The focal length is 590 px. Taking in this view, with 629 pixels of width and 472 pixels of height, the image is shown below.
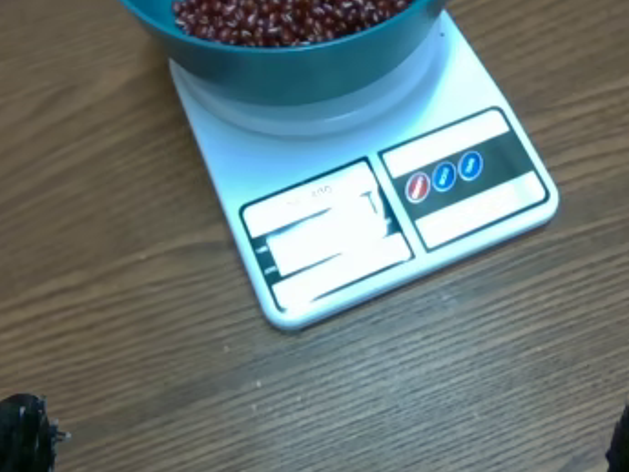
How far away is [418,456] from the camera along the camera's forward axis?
0.255 m

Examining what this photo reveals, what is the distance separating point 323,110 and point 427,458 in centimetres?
16.1

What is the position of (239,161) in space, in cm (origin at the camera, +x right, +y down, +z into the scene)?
(-3.7, -3.7, 29.4)

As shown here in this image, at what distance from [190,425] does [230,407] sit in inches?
0.75

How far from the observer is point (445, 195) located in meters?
0.283

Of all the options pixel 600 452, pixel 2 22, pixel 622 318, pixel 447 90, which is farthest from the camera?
pixel 2 22

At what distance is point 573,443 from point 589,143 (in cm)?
15.4

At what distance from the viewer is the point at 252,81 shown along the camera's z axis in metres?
0.241

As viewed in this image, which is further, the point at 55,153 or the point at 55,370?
the point at 55,153

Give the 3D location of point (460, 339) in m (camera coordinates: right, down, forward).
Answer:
(0.068, 0.048, 0.273)

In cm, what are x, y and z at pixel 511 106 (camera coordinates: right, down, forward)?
(10.9, -7.1, 32.0)

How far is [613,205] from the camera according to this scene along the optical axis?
0.292m

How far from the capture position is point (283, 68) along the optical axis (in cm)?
22.8

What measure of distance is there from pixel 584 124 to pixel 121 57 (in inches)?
10.58

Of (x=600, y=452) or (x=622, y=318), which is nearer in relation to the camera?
(x=600, y=452)

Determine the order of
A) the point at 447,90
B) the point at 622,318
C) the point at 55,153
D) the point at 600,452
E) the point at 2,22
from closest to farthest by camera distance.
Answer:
1. the point at 600,452
2. the point at 622,318
3. the point at 447,90
4. the point at 55,153
5. the point at 2,22

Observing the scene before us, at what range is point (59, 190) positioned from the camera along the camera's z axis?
12.66 inches

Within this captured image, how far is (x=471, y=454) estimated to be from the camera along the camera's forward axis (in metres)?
0.253

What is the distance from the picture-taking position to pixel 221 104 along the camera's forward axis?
286 mm

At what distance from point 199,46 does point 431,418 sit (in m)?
0.182

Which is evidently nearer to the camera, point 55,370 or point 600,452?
point 600,452

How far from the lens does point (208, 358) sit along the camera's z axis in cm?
28.0
